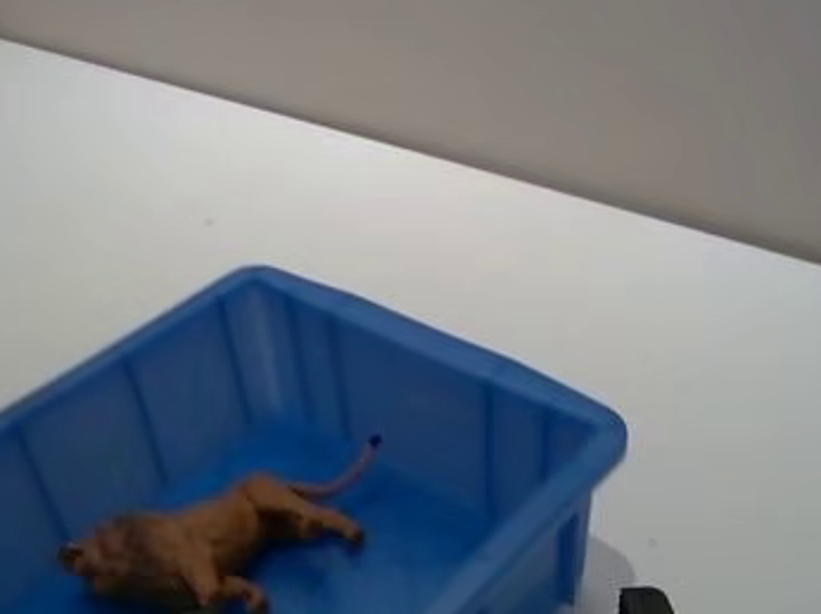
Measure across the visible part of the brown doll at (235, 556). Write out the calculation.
Real size ≈ 4.2 cm
Opposite edges: (216, 497), (252, 610)
Size in pixels = √((252 - 216)² + (610 - 497)²) = 119 px
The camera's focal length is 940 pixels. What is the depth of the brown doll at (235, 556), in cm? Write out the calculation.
Depth = focal length · real size / size in pixels = 940 · 4.2 / 119 = 33.2 cm
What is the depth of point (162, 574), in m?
0.312
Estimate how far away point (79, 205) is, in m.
0.597
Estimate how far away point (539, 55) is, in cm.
52.8
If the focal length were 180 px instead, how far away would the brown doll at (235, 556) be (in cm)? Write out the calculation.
Depth = focal length · real size / size in pixels = 180 · 4.2 / 119 = 6.4 cm
